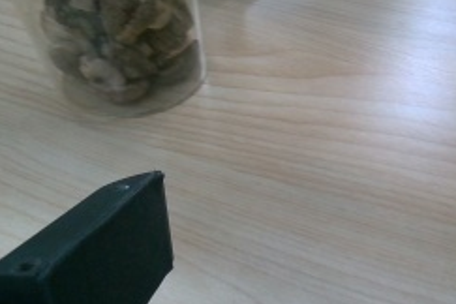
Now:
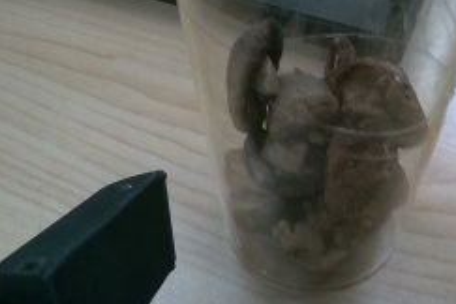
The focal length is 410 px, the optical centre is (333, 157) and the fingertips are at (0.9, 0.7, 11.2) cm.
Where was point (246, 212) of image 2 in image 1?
[59, 54]
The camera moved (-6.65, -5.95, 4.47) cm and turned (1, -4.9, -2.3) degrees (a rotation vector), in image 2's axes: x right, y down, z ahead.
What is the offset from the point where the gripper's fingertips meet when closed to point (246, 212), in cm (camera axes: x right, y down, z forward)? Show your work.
In image 1: (59, 54)
Lens distortion: small
Corrected for the turn = (59, 54) rotated by (-1, 4.9, 2.3) degrees = (112, 57)
Shift in y = 57 - 212 = -155 px
Pixels from centre = 57 - 157 = -100 px
Depth = (focal length * move down - pixels from centre * move ahead) / shift = (410 * (-5.95) - (-100) * 4.47) / (-155) = (-2439.5 - (-447)) / (-155) = -1992.5 / (-155) = 12.9 cm
Right of the camera = (x - centre x) * depth / focal length = (246 - 333) * 12.9 / 410 = -2.7 cm
Down from the camera = (y - centre y) * depth / focal length = (212 - 157) * 12.9 / 410 = 1.7 cm
Offset = (right, down, depth) - fingertips = (-2.7, 1.7, 12.9) - (0.9, 0.7, 11.2) = (-3.6, 1.0, 1.7) cm
Between the fingers? maybe
